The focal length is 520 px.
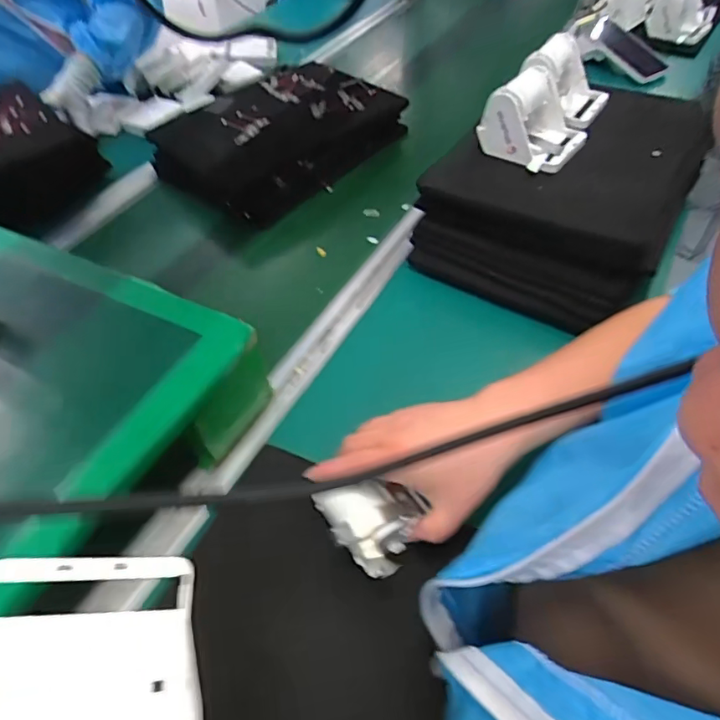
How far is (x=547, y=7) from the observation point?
138.5 centimetres

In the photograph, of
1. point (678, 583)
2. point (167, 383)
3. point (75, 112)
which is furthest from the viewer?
point (75, 112)

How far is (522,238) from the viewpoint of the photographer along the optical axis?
57.6 cm

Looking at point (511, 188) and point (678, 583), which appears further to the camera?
point (511, 188)

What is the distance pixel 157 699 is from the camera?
24.3 cm

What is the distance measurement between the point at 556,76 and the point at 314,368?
0.486 metres

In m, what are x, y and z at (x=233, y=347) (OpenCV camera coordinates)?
(-0.110, -0.011, 0.453)

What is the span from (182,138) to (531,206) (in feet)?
1.862

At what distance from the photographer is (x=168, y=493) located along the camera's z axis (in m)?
0.482

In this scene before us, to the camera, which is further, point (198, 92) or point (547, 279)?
point (198, 92)

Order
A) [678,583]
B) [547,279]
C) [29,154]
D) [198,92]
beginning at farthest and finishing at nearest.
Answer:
[198,92]
[29,154]
[547,279]
[678,583]

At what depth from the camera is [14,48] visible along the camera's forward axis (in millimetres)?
926

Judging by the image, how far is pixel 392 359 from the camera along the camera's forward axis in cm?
58.7

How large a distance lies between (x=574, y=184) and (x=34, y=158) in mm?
695

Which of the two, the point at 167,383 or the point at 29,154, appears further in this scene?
the point at 29,154

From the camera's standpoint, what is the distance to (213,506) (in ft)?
1.547

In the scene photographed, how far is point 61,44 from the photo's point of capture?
3.134 feet

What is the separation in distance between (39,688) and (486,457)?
0.944ft

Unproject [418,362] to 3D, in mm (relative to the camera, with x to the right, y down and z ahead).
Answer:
(65, 3, 584)

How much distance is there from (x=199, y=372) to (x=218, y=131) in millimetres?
529

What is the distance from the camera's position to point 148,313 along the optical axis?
1.565 feet

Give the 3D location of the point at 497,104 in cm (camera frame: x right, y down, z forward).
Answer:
(15.6, -29.0, 59.2)

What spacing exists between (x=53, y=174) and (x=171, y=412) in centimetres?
51.7
